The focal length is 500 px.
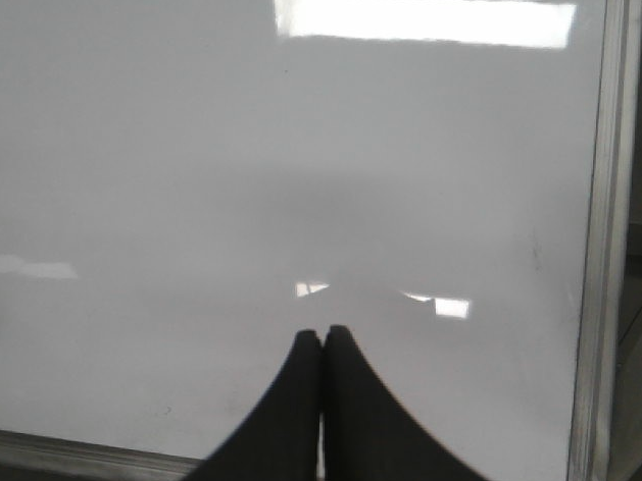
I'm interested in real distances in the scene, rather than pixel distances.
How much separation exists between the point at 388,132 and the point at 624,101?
12.6 cm

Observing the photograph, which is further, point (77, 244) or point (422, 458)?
point (77, 244)

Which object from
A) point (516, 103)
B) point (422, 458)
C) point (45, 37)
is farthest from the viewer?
point (45, 37)

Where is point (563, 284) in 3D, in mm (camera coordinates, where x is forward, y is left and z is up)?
(272, -132, -24)

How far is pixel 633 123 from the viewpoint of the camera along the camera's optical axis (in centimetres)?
26.8

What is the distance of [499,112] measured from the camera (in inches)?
10.83

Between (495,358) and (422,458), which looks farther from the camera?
(495,358)

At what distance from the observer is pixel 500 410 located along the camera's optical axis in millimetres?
275

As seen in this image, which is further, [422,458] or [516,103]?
[516,103]

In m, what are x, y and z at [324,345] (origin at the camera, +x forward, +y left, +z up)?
(0.107, -0.001, -0.022)

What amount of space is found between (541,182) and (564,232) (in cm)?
3.0

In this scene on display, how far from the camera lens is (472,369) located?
276 millimetres

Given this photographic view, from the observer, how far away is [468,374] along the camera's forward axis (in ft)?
0.907

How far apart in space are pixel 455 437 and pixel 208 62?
0.252 metres

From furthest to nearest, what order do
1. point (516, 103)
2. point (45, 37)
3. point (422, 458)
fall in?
point (45, 37)
point (516, 103)
point (422, 458)

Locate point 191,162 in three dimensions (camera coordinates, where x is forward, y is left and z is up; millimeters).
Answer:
(290, 75, 45)

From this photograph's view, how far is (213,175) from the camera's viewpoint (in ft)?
0.946

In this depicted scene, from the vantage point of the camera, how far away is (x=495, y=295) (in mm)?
276

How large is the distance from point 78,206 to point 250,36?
0.141 metres

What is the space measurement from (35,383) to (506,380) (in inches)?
10.55

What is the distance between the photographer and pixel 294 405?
82mm

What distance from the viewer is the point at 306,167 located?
0.284 meters

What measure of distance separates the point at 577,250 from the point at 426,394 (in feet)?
0.374
